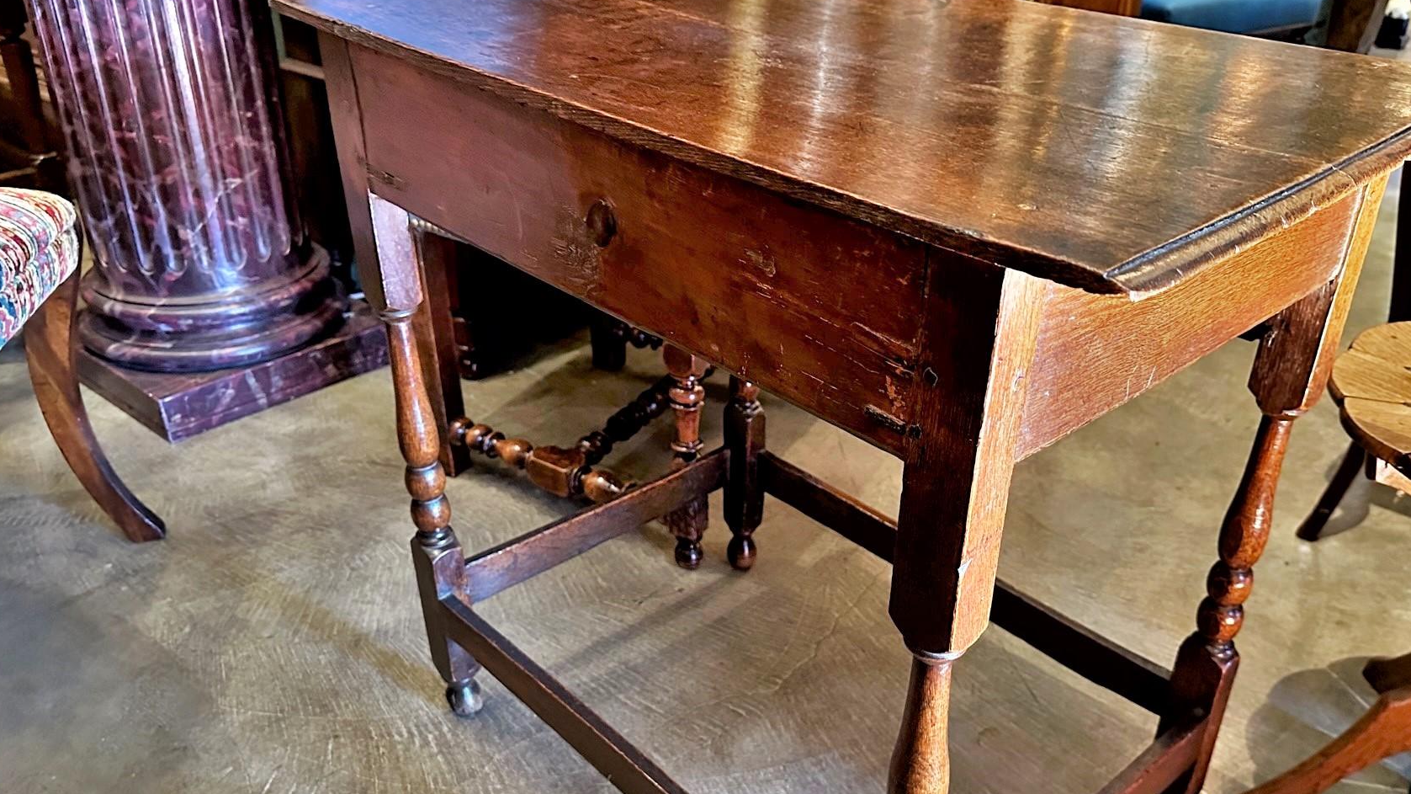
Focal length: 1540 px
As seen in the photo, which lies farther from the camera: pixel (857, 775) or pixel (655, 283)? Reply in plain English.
Pixel (857, 775) is deeper.
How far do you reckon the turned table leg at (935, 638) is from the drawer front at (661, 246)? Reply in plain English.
Estimated: 340 mm.
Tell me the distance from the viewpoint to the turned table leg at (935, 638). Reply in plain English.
It's 1049 mm away.
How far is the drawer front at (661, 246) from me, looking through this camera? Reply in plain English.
Depth: 1107 mm.
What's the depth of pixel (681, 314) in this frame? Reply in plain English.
The camera is 1122 mm from pixel (681, 314).
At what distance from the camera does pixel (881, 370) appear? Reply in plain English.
Close to 991 mm.
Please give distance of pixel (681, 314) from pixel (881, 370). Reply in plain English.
Best guess: 196 mm.
